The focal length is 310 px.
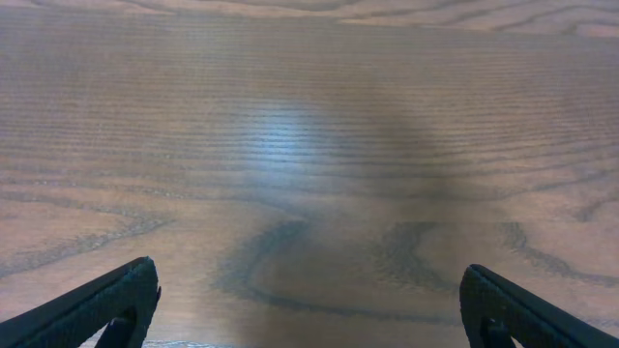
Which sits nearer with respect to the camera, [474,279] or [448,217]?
[474,279]

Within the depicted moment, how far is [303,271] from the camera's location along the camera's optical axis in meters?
0.17

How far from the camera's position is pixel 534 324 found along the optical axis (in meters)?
0.06

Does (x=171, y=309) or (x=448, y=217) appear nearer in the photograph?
(x=171, y=309)

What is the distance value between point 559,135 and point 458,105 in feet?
0.25

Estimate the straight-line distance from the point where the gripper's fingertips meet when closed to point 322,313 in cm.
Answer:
8.2

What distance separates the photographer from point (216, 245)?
0.18 meters

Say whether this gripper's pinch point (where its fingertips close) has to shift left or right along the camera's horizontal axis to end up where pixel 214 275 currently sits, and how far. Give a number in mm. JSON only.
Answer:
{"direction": "left", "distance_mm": 50}

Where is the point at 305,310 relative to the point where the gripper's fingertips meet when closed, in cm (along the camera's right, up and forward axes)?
(-0.1, -3.8, 7.1)

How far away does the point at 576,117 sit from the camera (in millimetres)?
241

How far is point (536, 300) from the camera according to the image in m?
0.07

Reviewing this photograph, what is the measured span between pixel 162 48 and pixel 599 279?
333mm

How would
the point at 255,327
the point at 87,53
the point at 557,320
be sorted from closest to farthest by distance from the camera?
the point at 557,320 < the point at 255,327 < the point at 87,53

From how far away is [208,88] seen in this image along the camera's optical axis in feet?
0.75

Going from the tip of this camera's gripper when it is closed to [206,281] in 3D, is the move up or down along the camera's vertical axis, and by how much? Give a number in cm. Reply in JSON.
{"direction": "down", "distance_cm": 2.4}

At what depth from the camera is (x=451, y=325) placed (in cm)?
16.7

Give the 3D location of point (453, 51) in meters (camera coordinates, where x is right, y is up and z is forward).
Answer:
(0.124, 0.103, 0.265)

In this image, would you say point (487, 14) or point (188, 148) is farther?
point (487, 14)

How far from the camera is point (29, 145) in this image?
197 millimetres

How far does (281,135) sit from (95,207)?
0.396 ft

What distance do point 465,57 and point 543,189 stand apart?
12.4 centimetres

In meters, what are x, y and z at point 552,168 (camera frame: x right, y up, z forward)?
(0.173, 0.003, 0.218)

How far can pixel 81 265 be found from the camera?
0.17 metres

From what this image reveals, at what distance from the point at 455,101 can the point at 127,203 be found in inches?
9.38

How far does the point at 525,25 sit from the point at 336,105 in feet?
0.69

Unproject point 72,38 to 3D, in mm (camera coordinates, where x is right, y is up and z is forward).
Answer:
(-182, 104, 241)

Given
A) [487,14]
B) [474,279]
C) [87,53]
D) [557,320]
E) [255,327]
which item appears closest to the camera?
[557,320]
